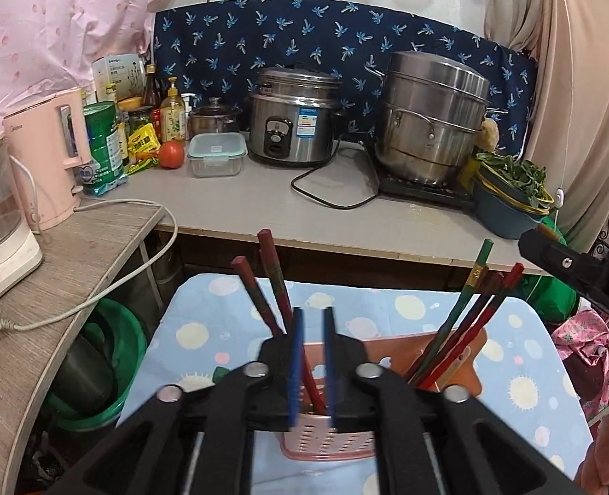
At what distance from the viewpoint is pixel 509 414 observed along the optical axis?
0.865 ft

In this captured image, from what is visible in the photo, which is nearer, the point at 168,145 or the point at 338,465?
the point at 338,465

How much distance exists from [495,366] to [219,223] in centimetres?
53.5

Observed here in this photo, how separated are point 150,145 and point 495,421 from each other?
0.88 metres

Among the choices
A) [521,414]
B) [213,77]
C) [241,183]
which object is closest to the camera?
[521,414]

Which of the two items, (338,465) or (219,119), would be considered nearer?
(338,465)

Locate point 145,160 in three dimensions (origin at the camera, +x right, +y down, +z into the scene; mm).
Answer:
(-437, -233, 662)

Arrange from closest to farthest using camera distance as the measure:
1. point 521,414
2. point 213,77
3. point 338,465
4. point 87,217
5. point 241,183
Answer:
point 338,465 < point 521,414 < point 87,217 < point 241,183 < point 213,77

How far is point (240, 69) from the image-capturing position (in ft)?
2.75

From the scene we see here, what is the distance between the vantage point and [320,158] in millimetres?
756

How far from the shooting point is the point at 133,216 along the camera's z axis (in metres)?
0.45

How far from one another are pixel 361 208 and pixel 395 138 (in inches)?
7.98

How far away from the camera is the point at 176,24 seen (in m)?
0.71

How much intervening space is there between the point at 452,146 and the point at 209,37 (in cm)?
87.2

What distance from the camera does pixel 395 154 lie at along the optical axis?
2.149 ft

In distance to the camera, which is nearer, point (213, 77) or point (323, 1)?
point (323, 1)

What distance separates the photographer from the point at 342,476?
22.4 cm

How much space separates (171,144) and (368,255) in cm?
57.7

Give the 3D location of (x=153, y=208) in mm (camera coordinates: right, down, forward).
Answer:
(-286, -72, 478)

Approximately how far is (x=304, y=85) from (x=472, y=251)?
55.8 centimetres

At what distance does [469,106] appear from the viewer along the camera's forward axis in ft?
1.70

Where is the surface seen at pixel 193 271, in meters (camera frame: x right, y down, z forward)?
(-0.297, 0.065, 0.717)

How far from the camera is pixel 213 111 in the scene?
0.81 metres
